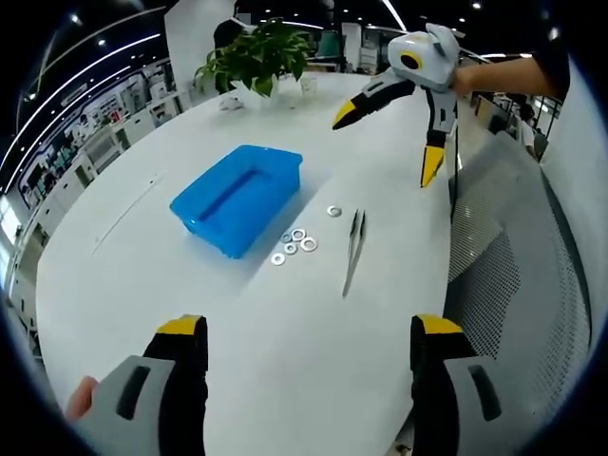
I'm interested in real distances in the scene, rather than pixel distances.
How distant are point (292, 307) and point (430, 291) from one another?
0.156 metres

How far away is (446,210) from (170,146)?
0.730 meters

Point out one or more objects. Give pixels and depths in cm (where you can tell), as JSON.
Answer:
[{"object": "plant", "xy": [257, 62]}, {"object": "container", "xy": [238, 199], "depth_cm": 29.3}, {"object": "washers", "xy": [293, 245], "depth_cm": 23.9}]

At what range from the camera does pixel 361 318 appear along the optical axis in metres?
0.179

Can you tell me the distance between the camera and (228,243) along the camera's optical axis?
200 millimetres

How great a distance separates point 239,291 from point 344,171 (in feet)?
0.828

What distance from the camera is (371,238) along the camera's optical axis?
240 mm

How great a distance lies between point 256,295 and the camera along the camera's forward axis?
0.654ft

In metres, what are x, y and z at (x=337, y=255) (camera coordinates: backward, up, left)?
(-0.229, -0.030, -0.035)

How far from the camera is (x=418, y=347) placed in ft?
0.239

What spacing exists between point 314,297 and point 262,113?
60.6cm

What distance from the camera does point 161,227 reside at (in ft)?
0.881

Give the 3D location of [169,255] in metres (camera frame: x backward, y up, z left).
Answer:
(-0.234, -0.037, 0.195)

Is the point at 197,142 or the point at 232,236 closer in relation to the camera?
the point at 232,236

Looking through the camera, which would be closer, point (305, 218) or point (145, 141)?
point (305, 218)

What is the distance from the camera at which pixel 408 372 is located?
13.7 cm

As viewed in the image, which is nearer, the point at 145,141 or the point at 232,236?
the point at 232,236

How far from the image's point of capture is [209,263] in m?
0.226
